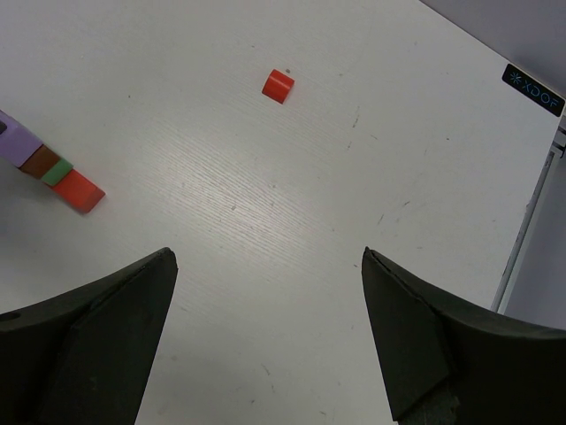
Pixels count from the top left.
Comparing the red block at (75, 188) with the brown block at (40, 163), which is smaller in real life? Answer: brown block
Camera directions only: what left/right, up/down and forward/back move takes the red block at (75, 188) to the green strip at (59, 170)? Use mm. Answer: left: 8; up: 17; back: 15
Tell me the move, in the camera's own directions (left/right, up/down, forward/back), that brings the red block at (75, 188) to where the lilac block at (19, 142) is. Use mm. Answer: left: 5; up: 33; back: 73
